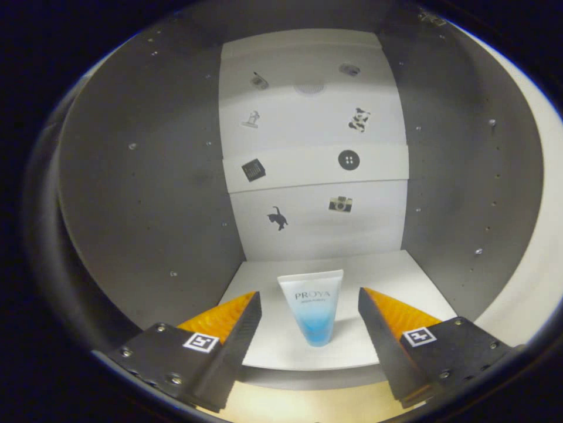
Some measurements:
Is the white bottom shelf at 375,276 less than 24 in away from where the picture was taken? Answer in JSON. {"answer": true}
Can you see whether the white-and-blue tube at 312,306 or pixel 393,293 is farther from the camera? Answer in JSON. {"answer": "pixel 393,293"}
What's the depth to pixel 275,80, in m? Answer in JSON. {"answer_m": 0.289}
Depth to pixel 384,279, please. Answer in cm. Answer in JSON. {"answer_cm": 26.2}
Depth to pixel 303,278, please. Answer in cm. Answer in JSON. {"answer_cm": 12.2}
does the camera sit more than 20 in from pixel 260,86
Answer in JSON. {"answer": false}
